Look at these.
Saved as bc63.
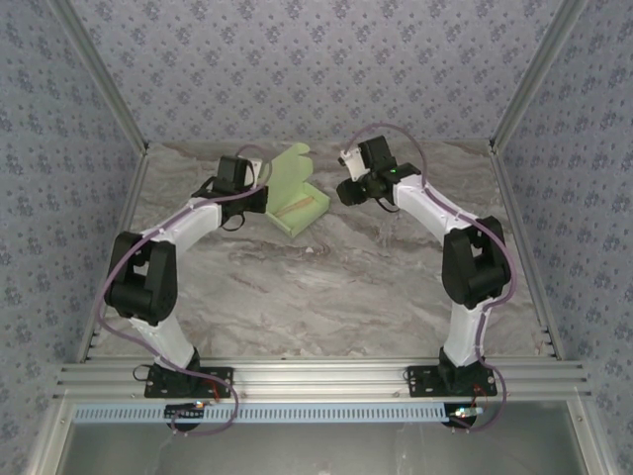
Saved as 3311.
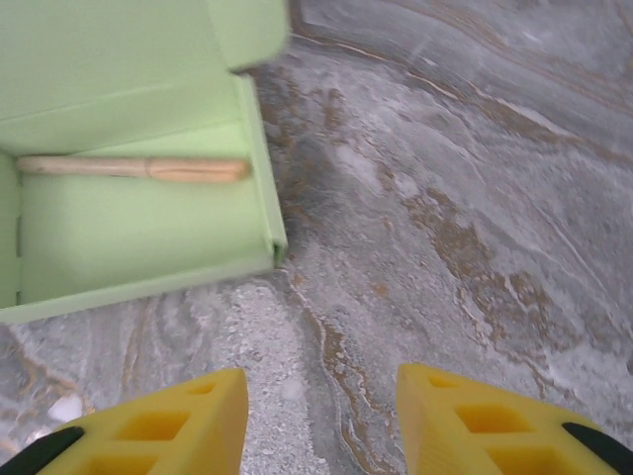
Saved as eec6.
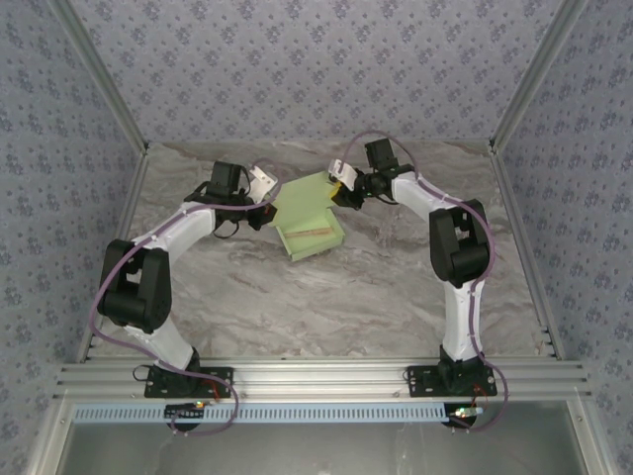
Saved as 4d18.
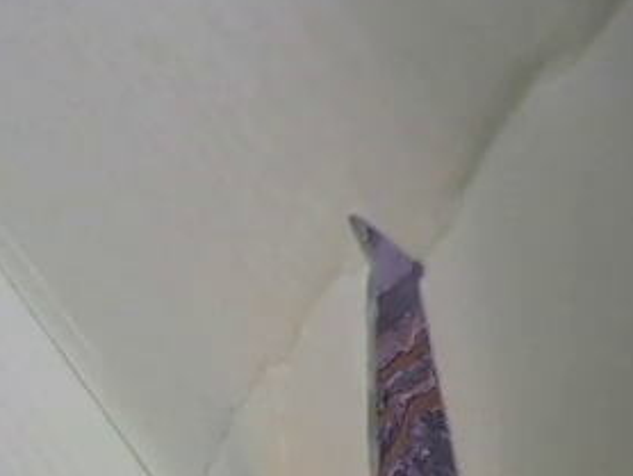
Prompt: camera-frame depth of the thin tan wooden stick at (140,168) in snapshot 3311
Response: about 229 mm

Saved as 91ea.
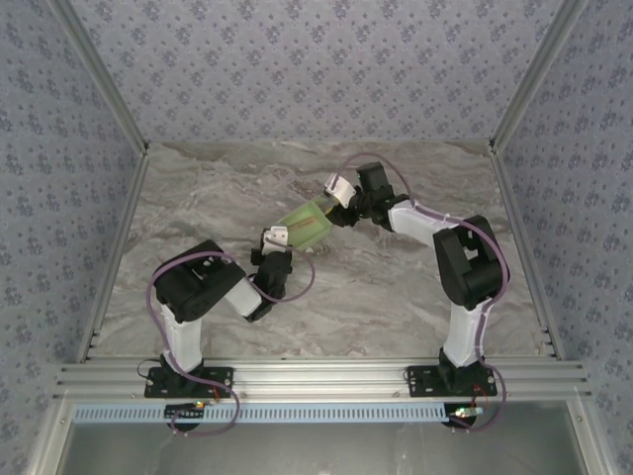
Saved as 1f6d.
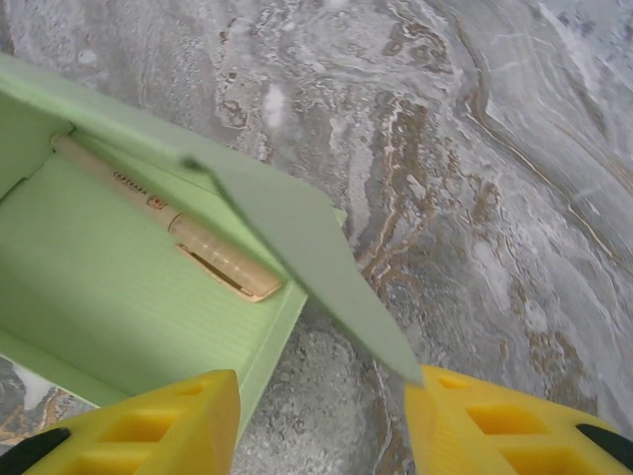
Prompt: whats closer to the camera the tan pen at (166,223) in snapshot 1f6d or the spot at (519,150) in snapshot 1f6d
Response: the tan pen at (166,223) in snapshot 1f6d

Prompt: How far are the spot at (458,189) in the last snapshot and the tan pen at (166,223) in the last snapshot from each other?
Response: about 163 mm

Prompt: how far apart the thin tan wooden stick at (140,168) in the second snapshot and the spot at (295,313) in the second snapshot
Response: about 126 mm

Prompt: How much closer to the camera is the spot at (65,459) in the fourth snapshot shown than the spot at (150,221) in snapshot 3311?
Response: 50 mm

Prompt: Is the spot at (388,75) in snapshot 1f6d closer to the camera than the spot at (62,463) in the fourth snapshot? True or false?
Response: false

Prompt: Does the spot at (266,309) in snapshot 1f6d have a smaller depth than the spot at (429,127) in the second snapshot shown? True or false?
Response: true

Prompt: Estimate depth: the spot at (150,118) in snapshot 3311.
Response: about 228 mm

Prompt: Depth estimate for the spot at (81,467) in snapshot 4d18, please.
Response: about 183 mm

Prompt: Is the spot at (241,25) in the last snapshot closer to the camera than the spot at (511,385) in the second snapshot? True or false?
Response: false

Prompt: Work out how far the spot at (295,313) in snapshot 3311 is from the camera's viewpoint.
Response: about 223 mm

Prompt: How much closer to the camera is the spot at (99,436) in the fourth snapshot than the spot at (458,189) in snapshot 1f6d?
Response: 45 mm

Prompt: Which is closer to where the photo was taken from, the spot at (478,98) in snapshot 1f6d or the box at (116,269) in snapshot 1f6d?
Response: the box at (116,269) in snapshot 1f6d

